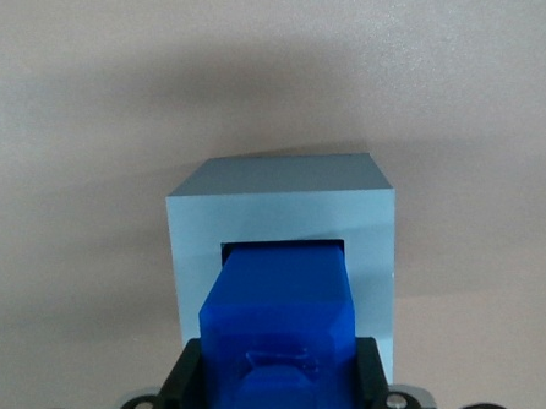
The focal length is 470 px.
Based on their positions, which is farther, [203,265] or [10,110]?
[10,110]

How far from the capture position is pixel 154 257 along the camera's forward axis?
0.930 feet

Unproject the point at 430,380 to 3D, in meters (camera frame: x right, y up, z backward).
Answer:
(0.099, -0.110, -0.291)

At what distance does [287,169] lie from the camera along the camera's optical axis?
23.0 cm

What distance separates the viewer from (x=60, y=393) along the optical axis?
31.1cm

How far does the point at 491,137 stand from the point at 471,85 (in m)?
0.031

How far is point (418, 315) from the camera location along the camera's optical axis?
281 millimetres

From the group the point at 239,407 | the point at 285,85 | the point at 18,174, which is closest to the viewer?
the point at 239,407

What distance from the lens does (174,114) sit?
261 mm

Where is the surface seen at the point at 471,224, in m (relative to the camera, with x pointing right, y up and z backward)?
(0.115, -0.012, -0.264)

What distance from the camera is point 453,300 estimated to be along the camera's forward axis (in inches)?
10.90

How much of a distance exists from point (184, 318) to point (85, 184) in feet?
0.370

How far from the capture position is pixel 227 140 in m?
0.263

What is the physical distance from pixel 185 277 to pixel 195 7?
0.140 metres

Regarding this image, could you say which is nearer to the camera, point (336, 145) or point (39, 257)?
point (336, 145)

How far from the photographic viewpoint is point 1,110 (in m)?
0.267

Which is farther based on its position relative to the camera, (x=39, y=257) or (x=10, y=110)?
(x=39, y=257)

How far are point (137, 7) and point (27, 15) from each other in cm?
5.8

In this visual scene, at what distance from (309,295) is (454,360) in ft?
0.612

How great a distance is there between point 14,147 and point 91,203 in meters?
0.051

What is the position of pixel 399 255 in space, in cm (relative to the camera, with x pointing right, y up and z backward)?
(7.4, -3.0, -27.2)

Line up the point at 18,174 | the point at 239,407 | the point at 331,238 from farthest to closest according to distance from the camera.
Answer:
the point at 18,174 > the point at 331,238 > the point at 239,407

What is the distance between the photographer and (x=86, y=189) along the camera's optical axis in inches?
10.85
